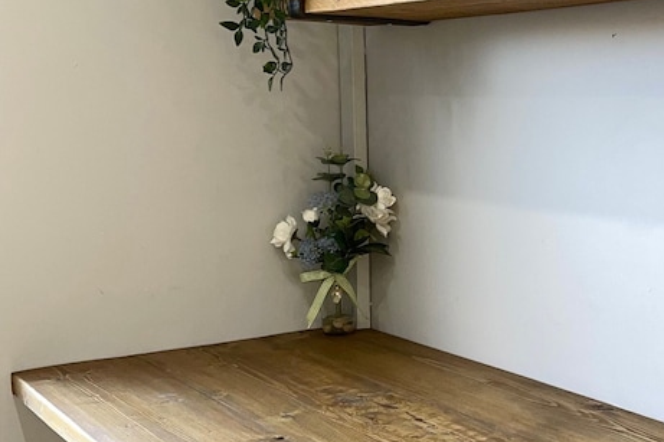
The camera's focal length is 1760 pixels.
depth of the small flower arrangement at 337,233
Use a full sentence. The distance between the camera and the small flower arrangement at 337,233 comes out to 8.8 ft.
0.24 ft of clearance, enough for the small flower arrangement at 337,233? no
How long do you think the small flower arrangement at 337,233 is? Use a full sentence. The length of the small flower arrangement at 337,233 is about 0.9 ft.
